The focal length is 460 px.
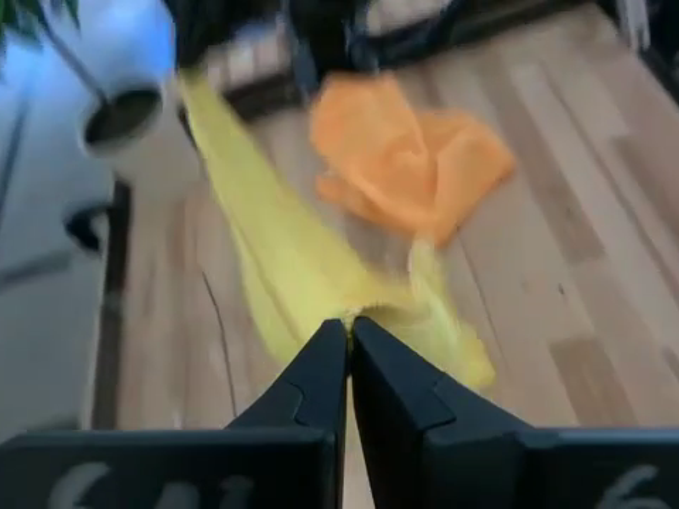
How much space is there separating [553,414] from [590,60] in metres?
0.46

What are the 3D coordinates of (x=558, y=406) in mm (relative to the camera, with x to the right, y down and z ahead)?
(199, 140, 433)

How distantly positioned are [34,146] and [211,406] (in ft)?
7.92

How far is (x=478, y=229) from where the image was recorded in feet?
1.75

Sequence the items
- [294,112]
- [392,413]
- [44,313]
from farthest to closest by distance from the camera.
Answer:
[44,313] > [294,112] > [392,413]

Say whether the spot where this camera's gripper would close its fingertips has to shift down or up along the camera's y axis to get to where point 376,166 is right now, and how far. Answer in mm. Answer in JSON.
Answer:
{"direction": "up", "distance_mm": 132}

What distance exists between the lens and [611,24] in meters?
0.63

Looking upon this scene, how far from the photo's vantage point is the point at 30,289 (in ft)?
5.88

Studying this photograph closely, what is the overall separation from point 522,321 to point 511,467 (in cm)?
47.1

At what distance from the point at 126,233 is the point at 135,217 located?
1.17 inches

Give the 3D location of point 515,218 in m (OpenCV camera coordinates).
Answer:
(0.196, -0.040, 0.532)

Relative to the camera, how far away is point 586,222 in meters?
0.51

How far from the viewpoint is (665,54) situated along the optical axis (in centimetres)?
59.3

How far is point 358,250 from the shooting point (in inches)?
22.05

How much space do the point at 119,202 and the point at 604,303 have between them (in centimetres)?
64.1

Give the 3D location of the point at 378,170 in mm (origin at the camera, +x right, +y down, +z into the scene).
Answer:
(47, -106, 588)

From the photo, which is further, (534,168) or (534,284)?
(534,168)

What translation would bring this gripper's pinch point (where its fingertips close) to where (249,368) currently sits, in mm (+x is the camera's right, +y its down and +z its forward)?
(-105, 110, 406)

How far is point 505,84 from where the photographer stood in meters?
0.63

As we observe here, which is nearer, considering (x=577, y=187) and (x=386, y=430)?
(x=386, y=430)

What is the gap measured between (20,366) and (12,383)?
6.5 cm

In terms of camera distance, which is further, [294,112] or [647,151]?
[294,112]

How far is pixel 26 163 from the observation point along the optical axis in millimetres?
2216

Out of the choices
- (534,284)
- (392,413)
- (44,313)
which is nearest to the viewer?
(392,413)

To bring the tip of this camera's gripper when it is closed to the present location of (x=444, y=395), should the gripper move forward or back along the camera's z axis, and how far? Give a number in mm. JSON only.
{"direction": "back", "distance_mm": 41}

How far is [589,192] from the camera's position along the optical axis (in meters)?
0.53

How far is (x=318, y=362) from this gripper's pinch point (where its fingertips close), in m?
0.03
